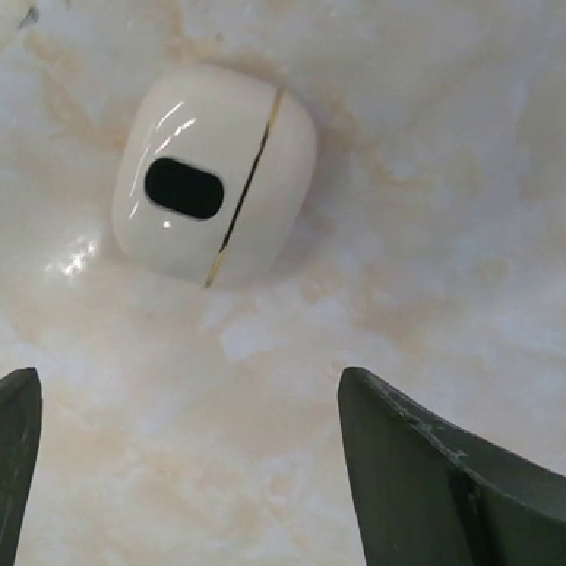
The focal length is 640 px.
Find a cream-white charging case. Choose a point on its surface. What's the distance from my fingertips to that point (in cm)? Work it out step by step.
Where the fingertips would meet: at (189, 386), depth ~ 14.9 cm
Cream-white charging case: at (221, 151), depth ~ 14.8 cm
Forward = object depth - fingertip depth = 14.8 - 14.9 = -0.1 cm
Right of the fingertips ~ 0.7 cm
Down from the fingertips ~ -5.5 cm
Total distance = sqrt(forward**2 + right**2 + down**2) = sqrt((-0.1)**2 + 0.7**2 + (-5.5)**2) = 5.5 cm
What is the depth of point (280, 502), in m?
0.222
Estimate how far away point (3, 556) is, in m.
0.120
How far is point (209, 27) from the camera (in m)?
0.154
